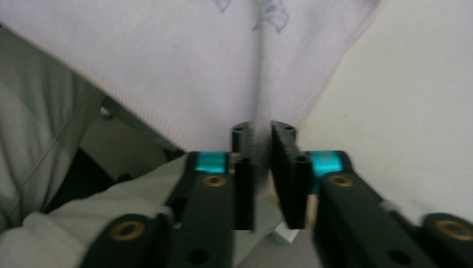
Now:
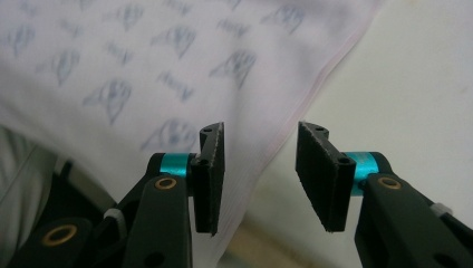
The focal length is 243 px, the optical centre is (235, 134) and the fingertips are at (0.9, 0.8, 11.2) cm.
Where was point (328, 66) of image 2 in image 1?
[352, 35]
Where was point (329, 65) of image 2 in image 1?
[353, 34]
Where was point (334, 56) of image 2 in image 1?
[356, 27]
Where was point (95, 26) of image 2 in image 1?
out of view
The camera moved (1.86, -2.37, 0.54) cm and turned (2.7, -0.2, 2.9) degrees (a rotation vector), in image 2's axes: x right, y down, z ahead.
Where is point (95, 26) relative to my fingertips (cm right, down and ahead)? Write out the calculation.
In image 1: out of view, so can't triangulate
Depth ≈ 17.5 cm
Right of the camera ≈ -10.2 cm
Down from the camera ≈ -7.9 cm
From the fingertips = (right, down, depth) − fingertips = (-10.2, -7.9, 17.5) − (0.9, 0.8, 11.2) = (-11.1, -8.7, 6.3) cm
Is that point where the fingertips would close? no
